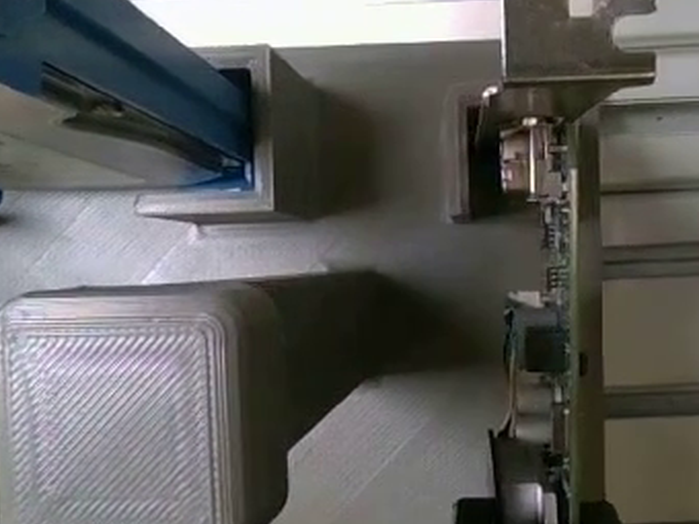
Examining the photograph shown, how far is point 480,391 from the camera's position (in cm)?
21.9

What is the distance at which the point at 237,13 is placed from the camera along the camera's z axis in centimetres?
24.0

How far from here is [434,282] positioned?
0.725ft

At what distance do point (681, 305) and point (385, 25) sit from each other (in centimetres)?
11.5

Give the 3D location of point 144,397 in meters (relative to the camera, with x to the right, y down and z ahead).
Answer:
(-0.020, 0.014, 0.085)

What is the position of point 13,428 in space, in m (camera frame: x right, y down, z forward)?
(-0.034, 0.017, 0.088)

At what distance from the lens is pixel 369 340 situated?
0.221m

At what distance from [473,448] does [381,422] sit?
0.027 metres

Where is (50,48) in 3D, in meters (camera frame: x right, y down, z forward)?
(-0.038, -0.028, 0.113)

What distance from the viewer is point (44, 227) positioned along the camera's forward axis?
24.1 centimetres

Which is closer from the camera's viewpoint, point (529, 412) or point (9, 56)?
point (9, 56)

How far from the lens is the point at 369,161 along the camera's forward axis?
224 mm

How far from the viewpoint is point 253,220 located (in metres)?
0.222

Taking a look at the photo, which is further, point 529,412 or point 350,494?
point 350,494

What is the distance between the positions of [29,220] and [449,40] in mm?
128

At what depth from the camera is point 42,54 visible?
4.39 inches

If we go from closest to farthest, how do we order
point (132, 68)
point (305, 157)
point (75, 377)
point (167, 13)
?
point (75, 377), point (132, 68), point (305, 157), point (167, 13)

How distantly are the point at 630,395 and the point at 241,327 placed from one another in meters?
0.163

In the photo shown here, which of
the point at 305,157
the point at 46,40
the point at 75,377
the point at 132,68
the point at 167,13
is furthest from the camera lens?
the point at 167,13

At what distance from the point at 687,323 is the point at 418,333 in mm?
76

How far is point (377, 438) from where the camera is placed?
0.734ft

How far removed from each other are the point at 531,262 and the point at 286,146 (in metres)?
0.072

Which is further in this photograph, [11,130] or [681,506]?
[681,506]
